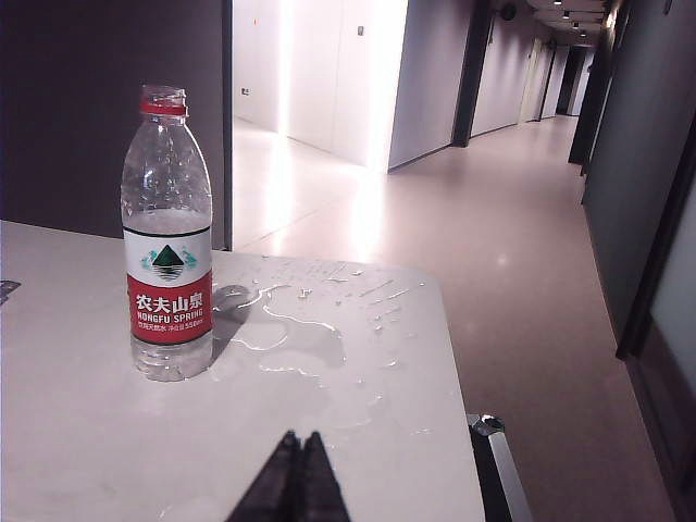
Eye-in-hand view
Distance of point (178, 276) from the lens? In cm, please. 37.6 cm
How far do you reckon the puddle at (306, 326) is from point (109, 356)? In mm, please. 186 mm
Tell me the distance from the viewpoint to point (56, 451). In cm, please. 33.0 cm
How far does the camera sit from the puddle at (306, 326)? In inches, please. 20.6 in
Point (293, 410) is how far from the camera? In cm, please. 39.4 cm
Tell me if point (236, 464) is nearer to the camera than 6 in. no
